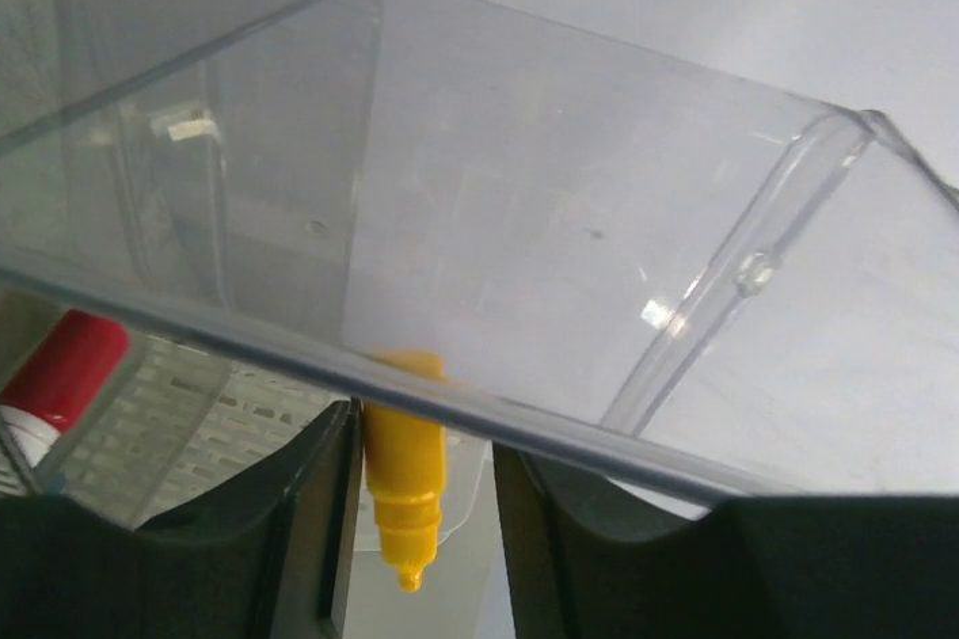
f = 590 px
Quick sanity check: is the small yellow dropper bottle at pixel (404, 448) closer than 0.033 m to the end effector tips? yes
